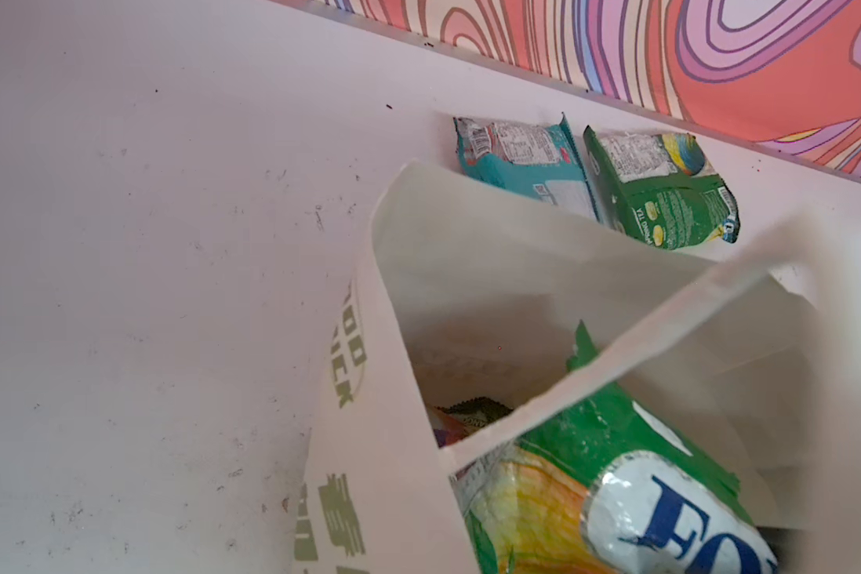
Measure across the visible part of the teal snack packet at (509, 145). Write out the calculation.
Physical size ≈ 12.7 cm
Endpoints: (456, 127), (584, 171)
Size in pixels = √((584 − 456)² + (171 − 127)²) = 135 px
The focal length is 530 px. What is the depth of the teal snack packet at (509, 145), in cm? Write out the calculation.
Depth = focal length × physical size / size in pixels = 530 × 12.7 / 135 = 49.9 cm
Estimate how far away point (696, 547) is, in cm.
15.3
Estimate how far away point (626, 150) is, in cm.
53.1
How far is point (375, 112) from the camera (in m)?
0.471
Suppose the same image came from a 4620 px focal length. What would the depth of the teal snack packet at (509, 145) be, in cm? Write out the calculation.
Depth = focal length × physical size / size in pixels = 4620 × 12.7 / 135 = 434.6 cm
